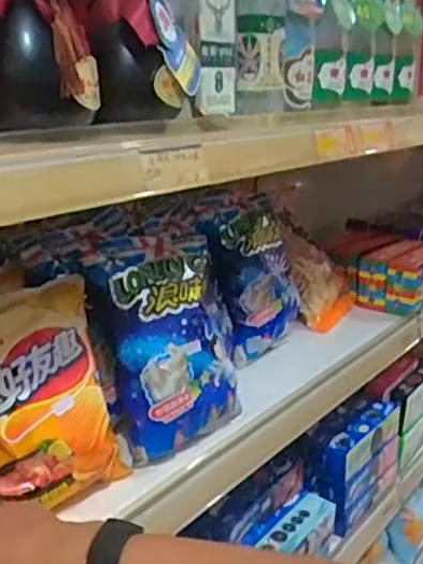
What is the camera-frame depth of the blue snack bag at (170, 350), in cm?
69.9
